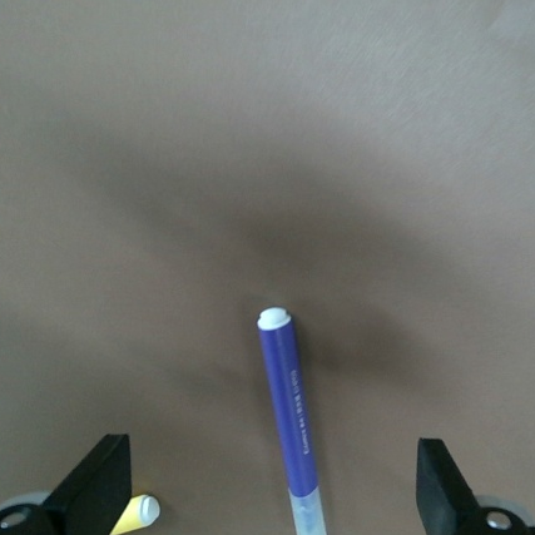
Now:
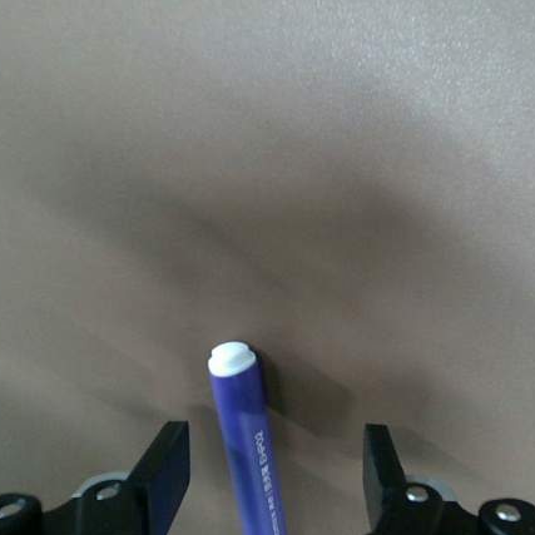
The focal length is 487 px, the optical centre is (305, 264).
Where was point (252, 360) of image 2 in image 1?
[288, 319]
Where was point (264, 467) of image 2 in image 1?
[297, 396]
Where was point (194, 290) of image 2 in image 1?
[248, 271]
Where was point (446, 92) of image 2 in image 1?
[416, 135]
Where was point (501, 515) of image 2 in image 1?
on the gripper
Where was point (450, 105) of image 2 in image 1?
[418, 144]
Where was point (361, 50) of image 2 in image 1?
[360, 110]
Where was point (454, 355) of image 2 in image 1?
[428, 312]
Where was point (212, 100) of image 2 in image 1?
[262, 143]
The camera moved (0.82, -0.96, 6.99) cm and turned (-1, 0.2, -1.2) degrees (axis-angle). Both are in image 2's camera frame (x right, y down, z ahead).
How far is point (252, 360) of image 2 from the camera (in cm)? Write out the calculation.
Match in image 1: (288, 319)
Lens distortion: small
Without the rotation = (288, 319) rotated by (1, -0.2, 1.2) degrees = (285, 310)
Parallax in y = 310 − 360 = -50 px
Pixels from centre = 310 − 264 = 46 px
Depth = (focal length × move down − pixels from centre × move ahead) / parallax = (487 × (-0.96) − 46 × 6.99) / (-50) = (-467.52 − 321.54) / (-50) = -789.06 / (-50) = 15.8 cm
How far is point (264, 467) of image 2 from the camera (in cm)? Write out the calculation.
Match in image 1: (297, 396)
Lens distortion: small
Without the rotation = (297, 396) rotated by (1, -0.2, 1.2) degrees = (293, 387)
Parallax in y = 387 − 467 = -80 px
Pixels from centre = 387 − 264 = 123 px
Depth = (focal length × move down − pixels from centre × move ahead) / parallax = (487 × (-0.96) − 123 × 6.99) / (-80) = (-467.52 − 859.77) / (-80) = -1327.29 / (-80) = 16.6 cm
